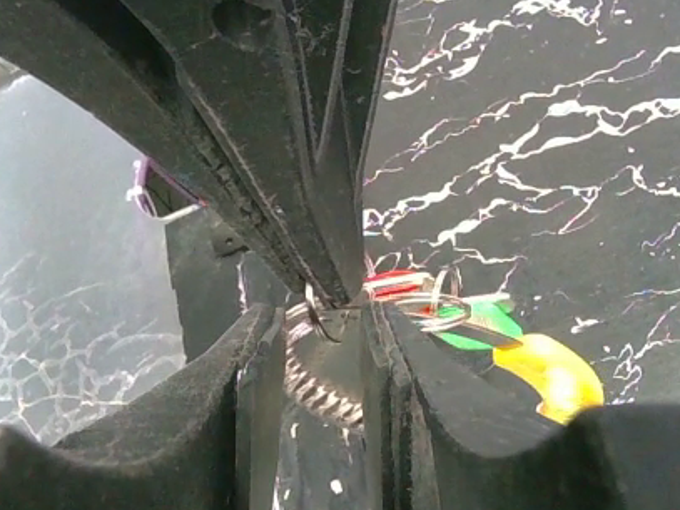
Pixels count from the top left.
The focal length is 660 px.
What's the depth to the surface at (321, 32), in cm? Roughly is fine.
12 centimetres
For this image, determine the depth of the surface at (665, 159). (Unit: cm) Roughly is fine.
42 centimetres
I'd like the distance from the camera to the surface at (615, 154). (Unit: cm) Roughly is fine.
43 centimetres
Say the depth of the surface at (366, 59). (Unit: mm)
141 millimetres
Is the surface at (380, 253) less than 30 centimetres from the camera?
Nope
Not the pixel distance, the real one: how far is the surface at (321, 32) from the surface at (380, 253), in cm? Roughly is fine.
35 centimetres
